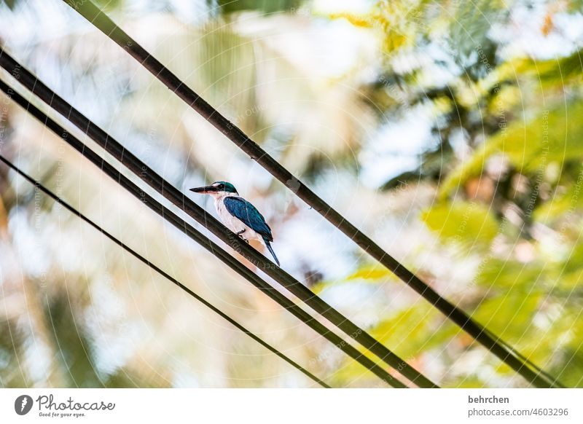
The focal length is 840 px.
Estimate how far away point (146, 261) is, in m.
1.572
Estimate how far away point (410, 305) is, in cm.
150.5
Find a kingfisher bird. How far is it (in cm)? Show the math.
Position in the image: (238, 214)
Opposite edges: (206, 186), (278, 260)
Size in the image = √((278 - 206)² + (260 - 186)²) = 103 px
True size ≈ 18.3 cm
Depth = focal length · true size / size in the image = 840 · 18.3 / 103 = 149.2 cm
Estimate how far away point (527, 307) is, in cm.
146.3
